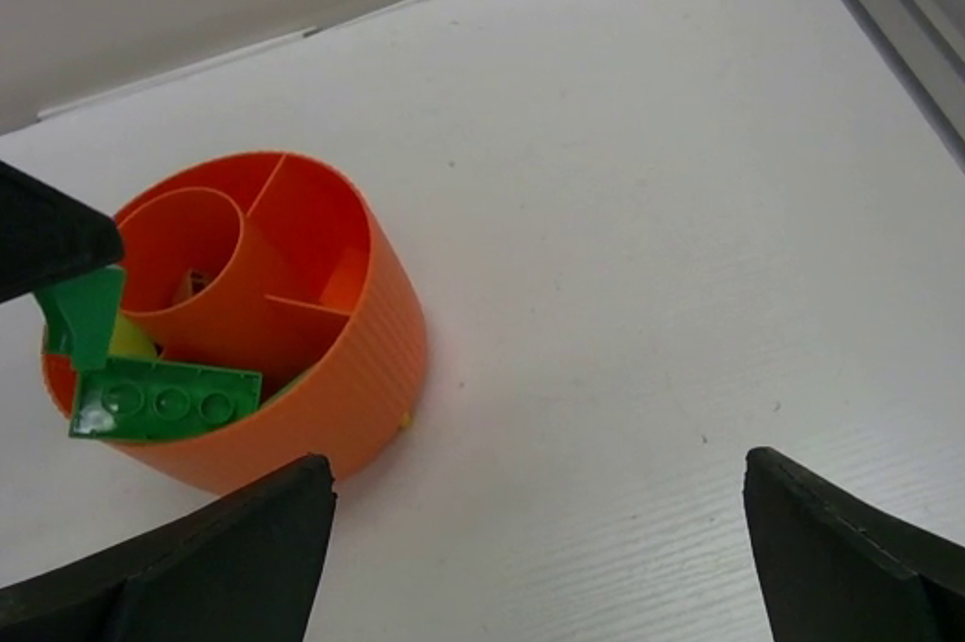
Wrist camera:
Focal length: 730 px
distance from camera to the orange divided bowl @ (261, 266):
291 millimeters
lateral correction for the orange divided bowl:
left by 115 millimeters
